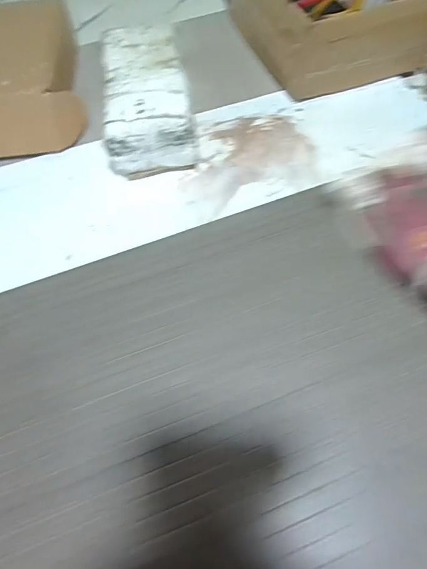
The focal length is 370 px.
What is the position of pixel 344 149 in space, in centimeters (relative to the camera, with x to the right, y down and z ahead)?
(20.2, -21.0, 57.3)

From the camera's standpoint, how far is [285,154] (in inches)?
22.63

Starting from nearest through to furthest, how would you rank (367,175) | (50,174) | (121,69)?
(367,175), (121,69), (50,174)

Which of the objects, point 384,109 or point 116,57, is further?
point 384,109

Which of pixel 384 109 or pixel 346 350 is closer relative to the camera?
pixel 346 350

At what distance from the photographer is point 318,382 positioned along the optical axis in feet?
1.10

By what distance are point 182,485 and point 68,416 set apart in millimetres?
118

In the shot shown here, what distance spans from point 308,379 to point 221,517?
0.13 m

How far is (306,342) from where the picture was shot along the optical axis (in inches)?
13.66

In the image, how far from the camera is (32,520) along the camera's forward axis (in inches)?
11.63

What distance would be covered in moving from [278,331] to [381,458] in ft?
0.44

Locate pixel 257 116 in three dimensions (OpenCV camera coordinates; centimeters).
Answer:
(7.4, -28.1, 61.9)

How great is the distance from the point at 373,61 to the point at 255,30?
8.74 inches

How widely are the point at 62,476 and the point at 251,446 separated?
160 mm

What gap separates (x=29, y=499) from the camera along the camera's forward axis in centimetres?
30.2

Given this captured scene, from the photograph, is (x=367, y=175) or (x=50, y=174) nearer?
(x=367, y=175)

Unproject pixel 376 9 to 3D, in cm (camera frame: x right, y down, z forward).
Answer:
(23.7, -40.0, 53.7)

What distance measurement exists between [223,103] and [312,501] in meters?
0.60

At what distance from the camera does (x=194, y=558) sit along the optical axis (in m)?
0.28

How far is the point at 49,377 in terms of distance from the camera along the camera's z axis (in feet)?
1.15

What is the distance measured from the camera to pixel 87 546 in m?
0.28

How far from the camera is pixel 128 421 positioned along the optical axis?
1.078 feet

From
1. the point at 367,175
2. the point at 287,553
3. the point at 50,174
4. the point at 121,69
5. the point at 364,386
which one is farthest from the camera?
the point at 50,174
